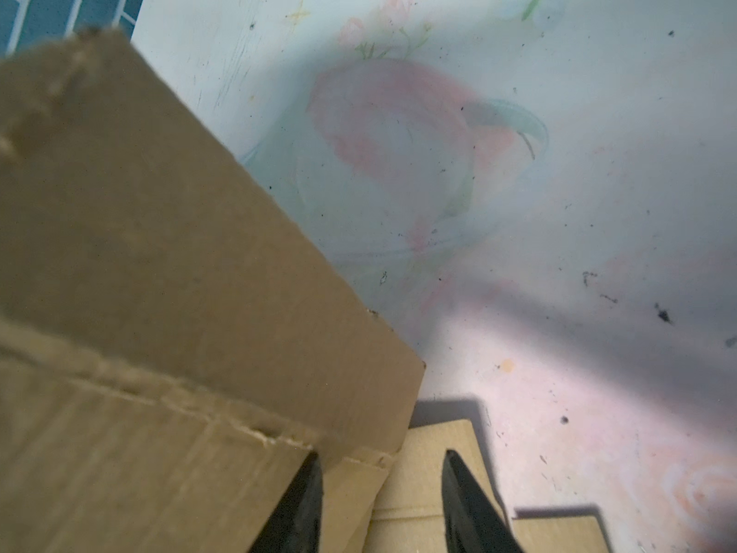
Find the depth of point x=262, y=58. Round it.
Maybe 30 centimetres.
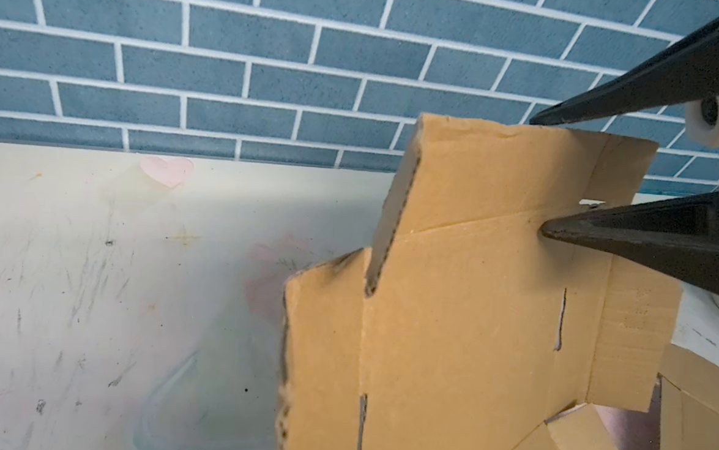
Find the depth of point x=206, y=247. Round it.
Maybe 34 centimetres.
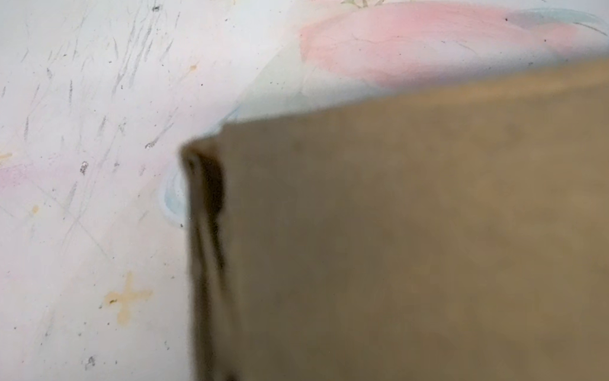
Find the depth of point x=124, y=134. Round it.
Maybe 24 centimetres.
